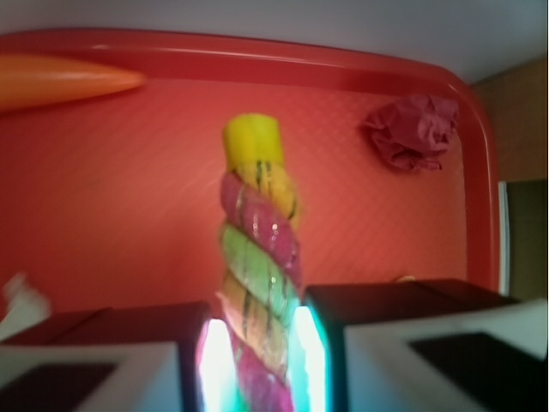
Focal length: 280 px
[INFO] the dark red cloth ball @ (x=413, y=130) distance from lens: 14.4 cm
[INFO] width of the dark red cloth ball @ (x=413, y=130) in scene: 5.1 cm
